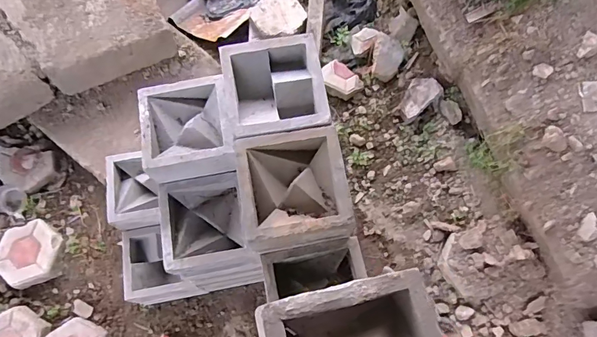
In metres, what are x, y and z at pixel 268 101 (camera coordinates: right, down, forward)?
(-0.062, -0.138, 0.865)

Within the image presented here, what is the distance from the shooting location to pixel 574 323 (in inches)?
48.89

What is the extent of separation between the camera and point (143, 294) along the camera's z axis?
45.23 inches

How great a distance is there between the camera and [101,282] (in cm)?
135.1

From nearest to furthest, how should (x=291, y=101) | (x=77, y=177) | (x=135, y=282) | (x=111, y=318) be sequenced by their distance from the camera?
(x=291, y=101), (x=135, y=282), (x=111, y=318), (x=77, y=177)

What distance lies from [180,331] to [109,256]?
0.347 metres

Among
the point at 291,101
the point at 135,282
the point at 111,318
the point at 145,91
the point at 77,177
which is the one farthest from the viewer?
the point at 77,177

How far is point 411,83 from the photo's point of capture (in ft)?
4.799

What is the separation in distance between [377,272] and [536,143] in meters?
0.622

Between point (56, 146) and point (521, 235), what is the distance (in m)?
1.555

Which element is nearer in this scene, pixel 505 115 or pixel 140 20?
pixel 505 115

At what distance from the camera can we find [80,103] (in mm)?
1444

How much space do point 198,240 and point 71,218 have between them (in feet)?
2.316

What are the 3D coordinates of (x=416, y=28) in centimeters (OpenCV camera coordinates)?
(41.6, -49.6, 147.7)

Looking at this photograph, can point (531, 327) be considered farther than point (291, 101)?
Yes

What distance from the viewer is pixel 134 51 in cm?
135.8

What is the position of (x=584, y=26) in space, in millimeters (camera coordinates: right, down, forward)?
(801, -396, 1169)

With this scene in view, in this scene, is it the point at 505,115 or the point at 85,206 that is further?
the point at 85,206

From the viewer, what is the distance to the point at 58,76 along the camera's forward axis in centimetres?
132.5

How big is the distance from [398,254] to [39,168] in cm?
126.0

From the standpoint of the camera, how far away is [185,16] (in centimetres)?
163.7

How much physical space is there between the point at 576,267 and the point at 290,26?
117.0 cm

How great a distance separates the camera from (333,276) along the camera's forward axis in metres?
0.836
